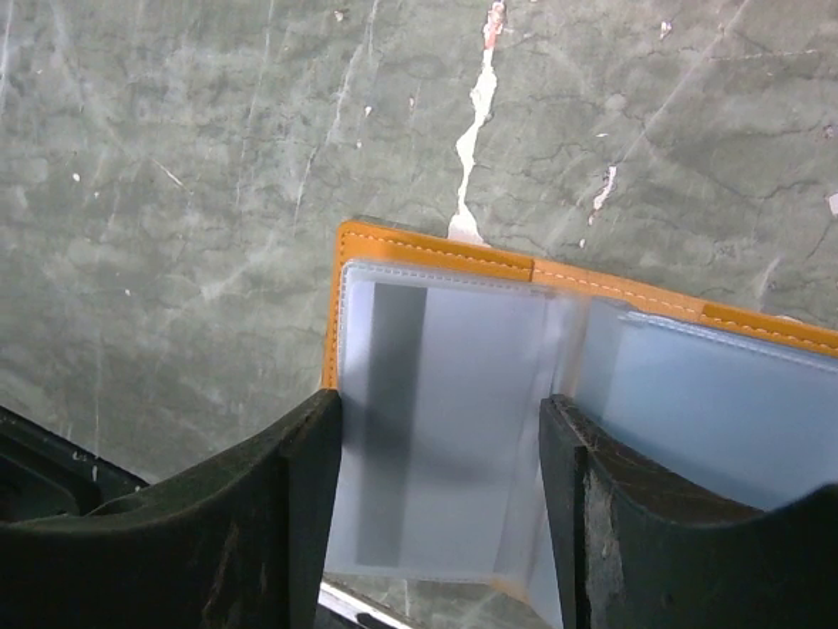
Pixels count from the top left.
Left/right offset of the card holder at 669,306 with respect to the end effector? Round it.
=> Should be 5 centimeters to the right.
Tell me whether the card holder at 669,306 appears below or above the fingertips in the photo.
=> In the photo, the card holder at 669,306 is above the fingertips.
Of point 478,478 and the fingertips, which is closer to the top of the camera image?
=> The fingertips are closer to the top edge than point 478,478.
